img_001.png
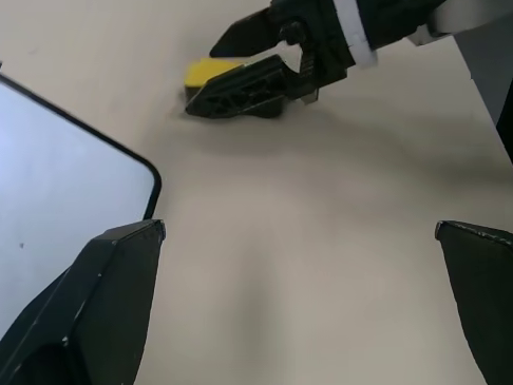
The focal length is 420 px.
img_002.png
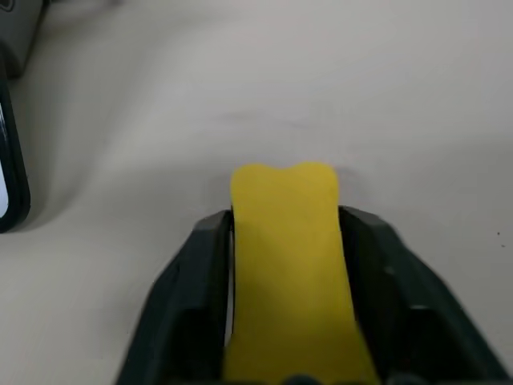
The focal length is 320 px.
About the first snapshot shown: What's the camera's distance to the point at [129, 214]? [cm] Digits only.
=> 21
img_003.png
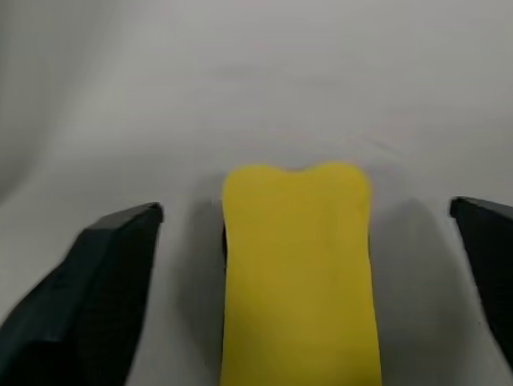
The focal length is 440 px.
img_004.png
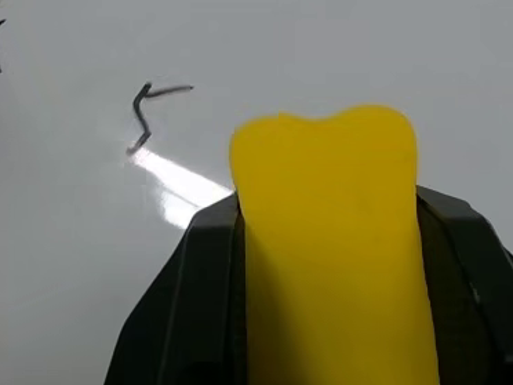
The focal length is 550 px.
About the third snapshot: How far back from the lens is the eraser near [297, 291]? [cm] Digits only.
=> 10
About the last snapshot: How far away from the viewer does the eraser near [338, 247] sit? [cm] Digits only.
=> 9
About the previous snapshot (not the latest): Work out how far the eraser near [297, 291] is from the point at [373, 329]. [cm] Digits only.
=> 2
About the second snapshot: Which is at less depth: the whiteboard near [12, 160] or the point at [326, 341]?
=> point at [326, 341]
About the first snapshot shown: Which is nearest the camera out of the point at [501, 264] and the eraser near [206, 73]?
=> point at [501, 264]
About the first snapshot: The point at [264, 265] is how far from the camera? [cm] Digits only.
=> 22
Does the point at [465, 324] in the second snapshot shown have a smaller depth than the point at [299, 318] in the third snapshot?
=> Yes
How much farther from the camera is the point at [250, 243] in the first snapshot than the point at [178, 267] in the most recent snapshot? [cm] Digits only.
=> 15
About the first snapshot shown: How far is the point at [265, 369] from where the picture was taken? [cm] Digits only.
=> 19
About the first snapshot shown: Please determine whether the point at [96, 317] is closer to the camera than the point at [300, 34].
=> Yes
